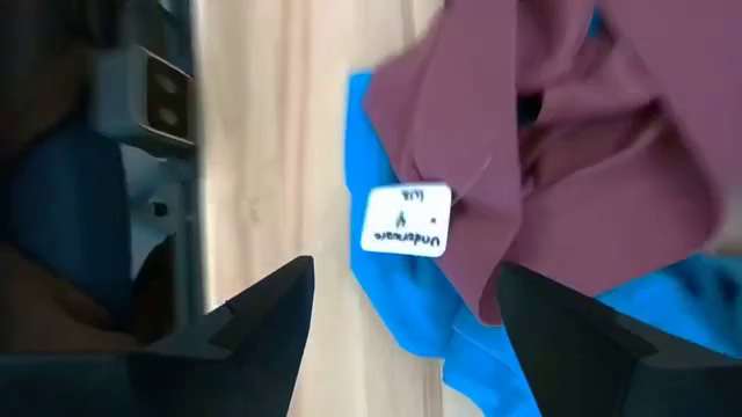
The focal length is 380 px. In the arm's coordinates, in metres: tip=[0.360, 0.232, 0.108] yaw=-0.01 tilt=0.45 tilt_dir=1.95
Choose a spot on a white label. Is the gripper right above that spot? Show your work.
White label: at (406, 219)
Spot straight below the gripper: (421, 259)
Offset right in the picture ≈ -0.007 m
Offset up in the picture ≈ 0.018 m
Picture right, in the arm's axes = (cos(yaw), sin(yaw)) = (cos(-0.01), sin(-0.01)) = (1.000, -0.010)
Picture up, in the arm's axes = (-sin(yaw), cos(yaw)) = (0.010, 1.000)
Move = offset right × picture right + offset up × picture up = -0.007 × (1.000, -0.010) + 0.018 × (0.010, 1.000) = (-0.007, 0.018) m
Target = tip + move = (0.360, 0.232) + (-0.007, 0.018) = (0.353, 0.250) m
Distance to move = √((-0.007)² + 0.018²) = 0.019 m
Lined up (within 0.02 m)? 0.019 < 0.02, so yes
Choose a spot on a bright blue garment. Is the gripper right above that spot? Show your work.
Bright blue garment: at (406, 313)
Spot straight below the gripper: (421, 259)
Offset right in the picture ≈ -0.010 m
Offset up in the picture ≈ -0.031 m
Picture right, in the arm's axes = (cos(yaw), sin(yaw)) = (cos(-0.01), sin(-0.01)) = (1.000, -0.010)
Picture up, in the arm's axes = (-sin(yaw), cos(yaw)) = (0.010, 1.000)
Move = offset right × picture right + offset up × picture up = -0.010 × (1.000, -0.010) + (-0.031) × (0.010, 1.000) = (-0.010, -0.031) m
Target = tip + move = (0.360, 0.232) + (-0.010, -0.031) = (0.350, 0.201) m
Distance to move = √((-0.010)² + (-0.031)²) = 0.033 m
Lined up (within 0.02 m)? 0.033 ≥ 0.02, so no
